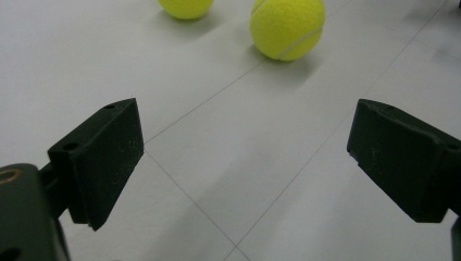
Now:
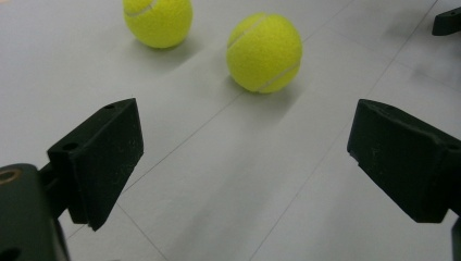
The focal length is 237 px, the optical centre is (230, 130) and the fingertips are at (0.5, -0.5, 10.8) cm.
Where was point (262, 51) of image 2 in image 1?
[287, 13]
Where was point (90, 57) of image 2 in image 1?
[118, 26]
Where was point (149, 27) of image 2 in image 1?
out of view
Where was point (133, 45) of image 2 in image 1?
[159, 16]
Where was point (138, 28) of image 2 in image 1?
[166, 1]
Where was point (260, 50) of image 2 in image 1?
[285, 12]
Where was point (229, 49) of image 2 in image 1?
[254, 14]
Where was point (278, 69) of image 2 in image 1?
[302, 31]
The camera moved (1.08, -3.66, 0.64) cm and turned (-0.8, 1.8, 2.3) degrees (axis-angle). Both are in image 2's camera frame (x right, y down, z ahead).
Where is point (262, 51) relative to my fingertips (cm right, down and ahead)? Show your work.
Match in image 1: (287, 13)
Lens distortion: small
Corrected for the turn = (287, 13) rotated by (0.8, -1.8, -2.3) degrees = (275, 8)
Disparity in y = 8 - 51 = -43 px
Pixels from centre = 8 - 130 = -122 px
Depth = (focal length · move down - pixels from centre · move ahead) / disparity = (237 · (-3.66) - (-122) · 0.64) / (-43) = (-867.42 - (-78.08)) / (-43) = -789.34 / (-43) = 18.4 cm
Right of the camera = (x - centre x) · depth / focal length = (262 - 230) · 18.4 / 237 = 2.5 cm
Down from the camera = (y - centre y) · depth / focal length = (51 - 130) · 18.4 / 237 = -6.1 cm
Offset = (right, down, depth) - fingertips = (2.5, -6.1, 18.4) - (0.5, -0.5, 10.8) = (2.0, -5.6, 7.6) cm
Between the fingers? no
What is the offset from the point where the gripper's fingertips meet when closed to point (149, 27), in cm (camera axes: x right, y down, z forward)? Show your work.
Match in image 1: out of view, so can't triangulate
Depth ≈ 21.2 cm
Right of the camera = (x - centre x) · depth / focal length = (149 - 230) · 21.2 / 237 = -7.2 cm
Down from the camera = (y - centre y) · depth / focal length = (27 - 130) · 21.2 / 237 = -9.2 cm
Offset = (right, down, depth) - fingertips = (-7.2, -9.2, 21.2) - (0.5, -0.5, 10.8) = (-7.7, -8.7, 10.4) cm
Between the fingers? no
